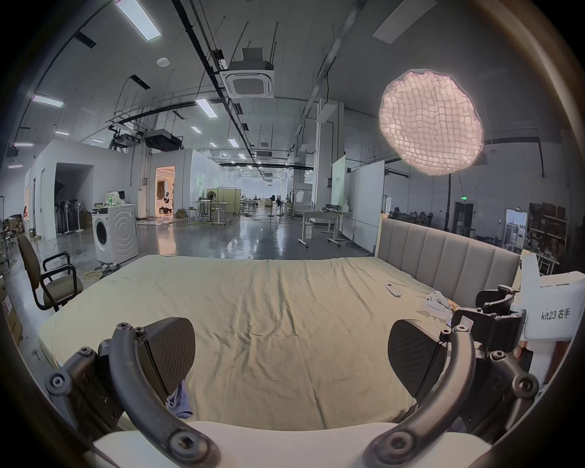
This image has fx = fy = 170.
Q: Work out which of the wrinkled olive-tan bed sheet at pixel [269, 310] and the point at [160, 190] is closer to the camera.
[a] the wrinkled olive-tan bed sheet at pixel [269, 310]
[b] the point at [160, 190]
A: [a] the wrinkled olive-tan bed sheet at pixel [269, 310]
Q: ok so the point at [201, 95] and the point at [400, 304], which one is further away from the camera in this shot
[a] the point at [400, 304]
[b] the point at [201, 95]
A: [b] the point at [201, 95]
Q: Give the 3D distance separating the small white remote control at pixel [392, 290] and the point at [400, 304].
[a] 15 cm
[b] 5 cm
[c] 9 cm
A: [a] 15 cm
